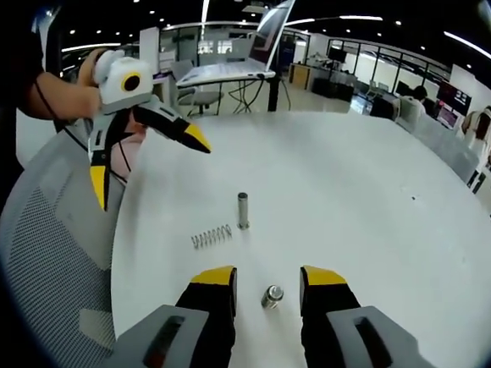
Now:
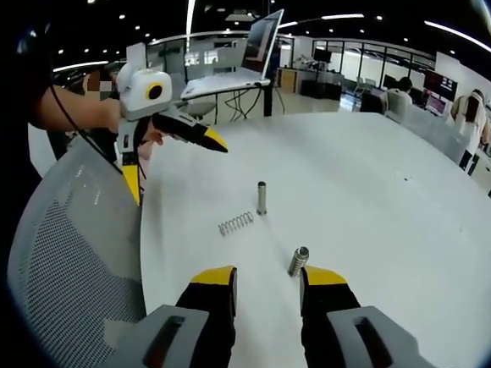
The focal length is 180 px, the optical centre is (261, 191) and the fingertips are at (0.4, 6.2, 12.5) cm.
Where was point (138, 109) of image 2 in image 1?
[113, 102]
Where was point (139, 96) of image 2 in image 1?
[114, 87]
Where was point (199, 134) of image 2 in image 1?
[179, 131]
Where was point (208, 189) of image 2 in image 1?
[190, 191]
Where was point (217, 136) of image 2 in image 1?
[200, 134]
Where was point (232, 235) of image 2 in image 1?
[206, 249]
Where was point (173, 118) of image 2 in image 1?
[153, 110]
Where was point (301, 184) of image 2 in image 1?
[295, 194]
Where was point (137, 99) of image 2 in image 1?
[112, 90]
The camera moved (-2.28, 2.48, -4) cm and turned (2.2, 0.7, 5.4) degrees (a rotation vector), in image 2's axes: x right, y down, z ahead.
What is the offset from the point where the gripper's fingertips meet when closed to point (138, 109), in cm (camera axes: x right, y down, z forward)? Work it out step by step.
Match in image 1: (113, 102)
Lens distortion: too large to triangulate
Depth by eye: about 16.1 cm
Right of the camera: about -14.8 cm
Down from the camera: about -9.8 cm
From the fingertips = (right, down, depth) - fingertips = (-14.8, -9.8, 16.1) - (0.4, 6.2, 12.5) = (-15.2, -16.0, 3.6) cm
Between the fingers? no
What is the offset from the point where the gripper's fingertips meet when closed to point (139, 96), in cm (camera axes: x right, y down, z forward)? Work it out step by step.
Match in image 1: (114, 87)
Lens distortion: too large to triangulate
Depth by eye: about 15.0 cm
Right of the camera: about -14.2 cm
Down from the camera: about -11.1 cm
From the fingertips = (right, down, depth) - fingertips = (-14.2, -11.1, 15.0) - (0.4, 6.2, 12.5) = (-14.6, -17.3, 2.5) cm
Between the fingers? no
